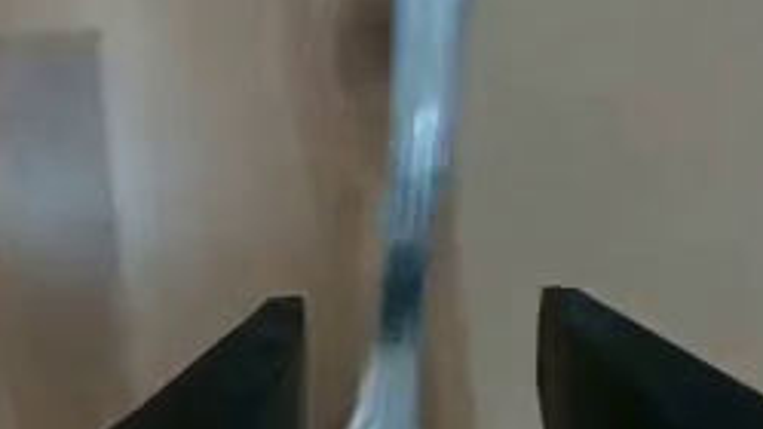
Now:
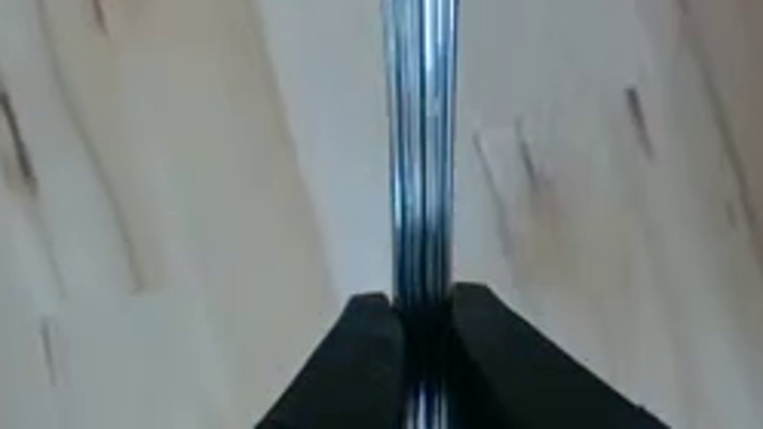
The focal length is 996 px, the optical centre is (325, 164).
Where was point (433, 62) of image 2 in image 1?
moved
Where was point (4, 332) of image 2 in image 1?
out of view
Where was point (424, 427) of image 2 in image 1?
on the gripper
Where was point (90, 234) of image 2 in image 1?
out of view
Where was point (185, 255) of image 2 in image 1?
out of view
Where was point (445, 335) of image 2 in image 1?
on the gripper
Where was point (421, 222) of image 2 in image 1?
moved
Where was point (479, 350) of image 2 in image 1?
on the gripper
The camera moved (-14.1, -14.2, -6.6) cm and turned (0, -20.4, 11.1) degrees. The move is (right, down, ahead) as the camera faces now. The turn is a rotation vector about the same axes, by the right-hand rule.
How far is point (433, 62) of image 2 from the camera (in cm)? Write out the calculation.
In image 1: it moved, so can't triangulate
Depth by eye ≈ 10.9 cm
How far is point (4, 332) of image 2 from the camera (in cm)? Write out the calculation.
In image 1: out of view, so can't triangulate
Depth by eye ≈ 27.9 cm
